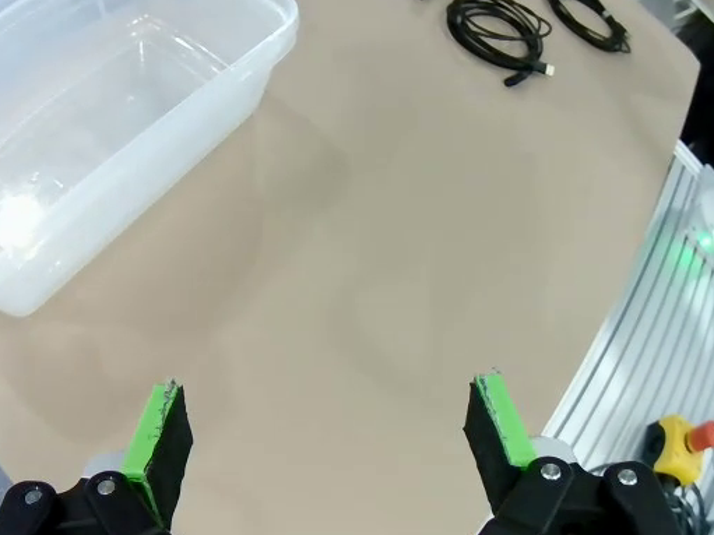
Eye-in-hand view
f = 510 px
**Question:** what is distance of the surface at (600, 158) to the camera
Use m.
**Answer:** About 0.563 m.

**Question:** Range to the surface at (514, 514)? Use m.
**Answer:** About 0.084 m.

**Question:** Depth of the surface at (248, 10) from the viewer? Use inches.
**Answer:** About 14.9 in.

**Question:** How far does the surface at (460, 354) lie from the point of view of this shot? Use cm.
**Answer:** About 41.2 cm.

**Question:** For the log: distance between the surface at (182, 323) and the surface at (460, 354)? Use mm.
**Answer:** About 224 mm.

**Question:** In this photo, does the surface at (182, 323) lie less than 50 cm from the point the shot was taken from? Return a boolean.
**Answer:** True

